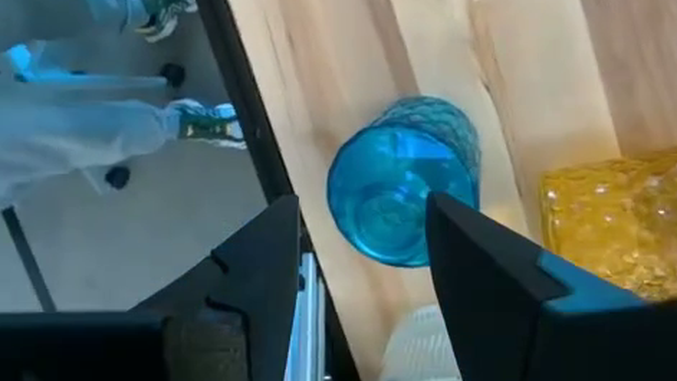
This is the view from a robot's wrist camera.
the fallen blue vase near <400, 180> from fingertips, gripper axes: 1.9 cm to the right / 2.0 cm down / 5.8 cm forward
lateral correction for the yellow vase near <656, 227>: 12.3 cm to the right
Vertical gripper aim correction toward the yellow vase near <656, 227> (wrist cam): down
